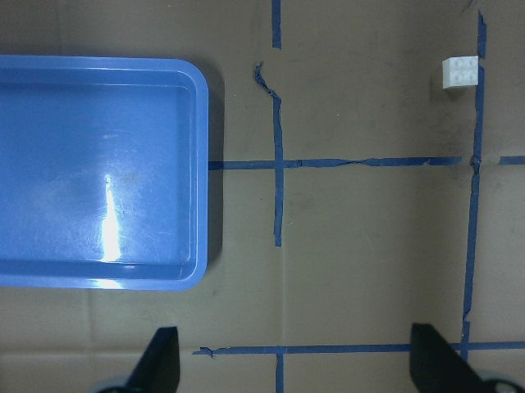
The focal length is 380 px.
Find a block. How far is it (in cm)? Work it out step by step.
Pixel: (460, 70)
Endpoints: (443, 73), (477, 71)
Apparent size = sqrt((477 - 443)**2 + (73 - 71)**2) = 34 px
Physical size ~ 3.6 cm
Depth = focal length * physical size / apparent size = 380 * 3.6 / 34 = 40.2 cm
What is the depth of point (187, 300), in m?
0.481
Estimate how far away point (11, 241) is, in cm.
47.1
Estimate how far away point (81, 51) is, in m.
0.442
